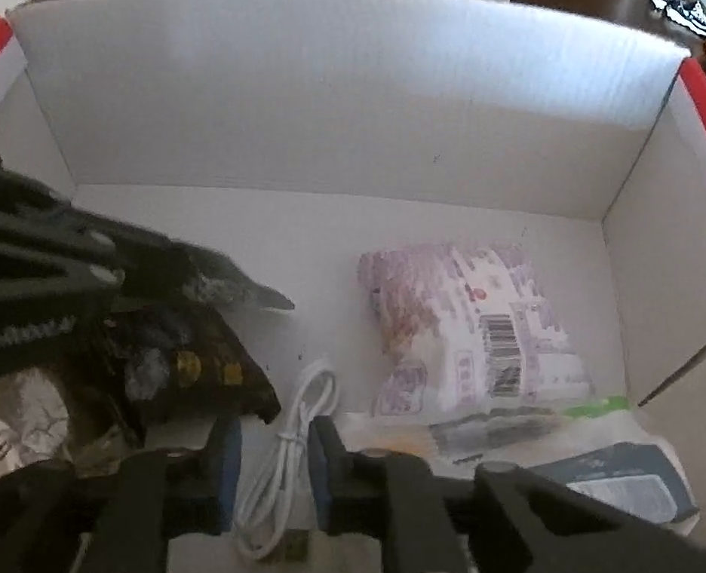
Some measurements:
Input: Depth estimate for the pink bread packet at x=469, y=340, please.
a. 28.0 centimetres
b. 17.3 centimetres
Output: b. 17.3 centimetres
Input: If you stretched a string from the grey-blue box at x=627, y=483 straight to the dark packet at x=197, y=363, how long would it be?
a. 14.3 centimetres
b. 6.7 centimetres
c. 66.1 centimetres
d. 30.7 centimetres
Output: a. 14.3 centimetres
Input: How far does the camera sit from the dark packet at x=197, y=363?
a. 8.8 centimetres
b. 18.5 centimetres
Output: b. 18.5 centimetres
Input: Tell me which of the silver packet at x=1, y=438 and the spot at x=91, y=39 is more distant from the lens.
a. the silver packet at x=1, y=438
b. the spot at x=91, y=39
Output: b. the spot at x=91, y=39
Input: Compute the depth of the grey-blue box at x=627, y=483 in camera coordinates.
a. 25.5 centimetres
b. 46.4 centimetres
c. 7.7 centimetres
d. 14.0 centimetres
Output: d. 14.0 centimetres
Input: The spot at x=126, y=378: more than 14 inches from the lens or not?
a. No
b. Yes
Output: a. No
